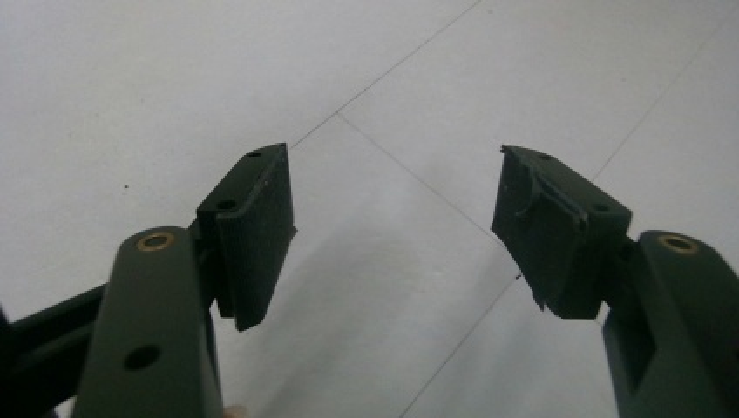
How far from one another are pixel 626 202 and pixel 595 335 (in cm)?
5.2

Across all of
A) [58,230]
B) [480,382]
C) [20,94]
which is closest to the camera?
[480,382]

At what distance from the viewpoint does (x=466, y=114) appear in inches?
6.15

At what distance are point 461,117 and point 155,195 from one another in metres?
0.122

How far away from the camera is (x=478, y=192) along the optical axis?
140mm

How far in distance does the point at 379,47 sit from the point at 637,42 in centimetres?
11.9

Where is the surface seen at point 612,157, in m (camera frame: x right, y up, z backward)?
(0.095, 0.020, -0.147)

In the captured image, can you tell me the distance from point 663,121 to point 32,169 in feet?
0.825

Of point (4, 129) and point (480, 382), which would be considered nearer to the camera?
point (480, 382)

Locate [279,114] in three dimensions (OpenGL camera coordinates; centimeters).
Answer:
(-3.7, 3.9, -15.6)

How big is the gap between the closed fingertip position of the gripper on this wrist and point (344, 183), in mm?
37

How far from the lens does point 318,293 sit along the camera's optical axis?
0.124m

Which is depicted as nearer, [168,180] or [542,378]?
[542,378]

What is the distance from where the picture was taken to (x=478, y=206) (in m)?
0.138

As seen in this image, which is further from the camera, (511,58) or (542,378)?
(511,58)

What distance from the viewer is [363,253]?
13.0 cm

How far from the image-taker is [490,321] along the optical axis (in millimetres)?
120

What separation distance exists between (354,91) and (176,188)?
3.18 inches

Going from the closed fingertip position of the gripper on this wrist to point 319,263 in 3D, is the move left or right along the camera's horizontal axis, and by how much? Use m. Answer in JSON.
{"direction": "left", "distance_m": 0.022}

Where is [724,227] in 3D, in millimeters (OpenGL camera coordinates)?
(126, -6, -133)

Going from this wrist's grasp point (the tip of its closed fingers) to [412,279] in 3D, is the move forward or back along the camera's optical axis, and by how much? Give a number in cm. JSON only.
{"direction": "forward", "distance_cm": 1.8}

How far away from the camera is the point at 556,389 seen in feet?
0.364

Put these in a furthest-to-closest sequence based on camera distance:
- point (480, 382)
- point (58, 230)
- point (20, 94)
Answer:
point (20, 94), point (58, 230), point (480, 382)

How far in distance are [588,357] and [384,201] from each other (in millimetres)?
82

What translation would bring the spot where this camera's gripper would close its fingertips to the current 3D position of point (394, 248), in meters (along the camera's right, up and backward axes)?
(0.004, -0.018, -0.023)

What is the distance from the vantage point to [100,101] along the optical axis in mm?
158

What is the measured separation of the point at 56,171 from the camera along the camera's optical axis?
14.4cm
